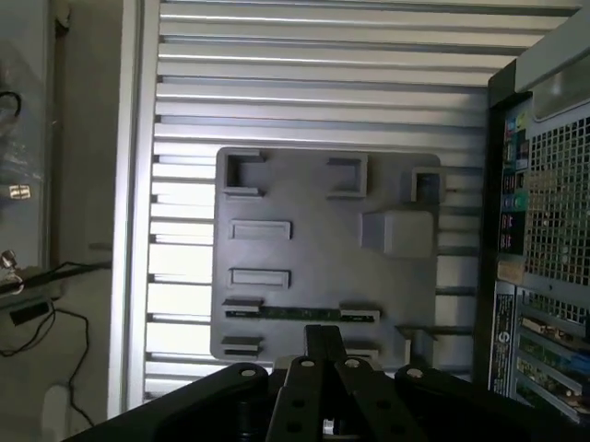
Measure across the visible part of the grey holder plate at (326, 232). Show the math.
Actual size ≈ 21.6 cm
Opposite edges: (214, 254), (436, 261)
Size in the image = √((436 − 214)² + (261 − 254)²) = 222 px
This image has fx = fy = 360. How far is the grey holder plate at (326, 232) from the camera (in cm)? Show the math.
Distance = focal length × actual size ÷ size in the image = 360 × 21.6 ÷ 222 = 35.0 cm
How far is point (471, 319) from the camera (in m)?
0.355
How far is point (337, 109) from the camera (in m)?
0.358
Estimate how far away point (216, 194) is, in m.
0.357
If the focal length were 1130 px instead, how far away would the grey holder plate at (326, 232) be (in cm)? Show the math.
Distance = focal length × actual size ÷ size in the image = 1130 × 21.6 ÷ 222 = 109.9 cm
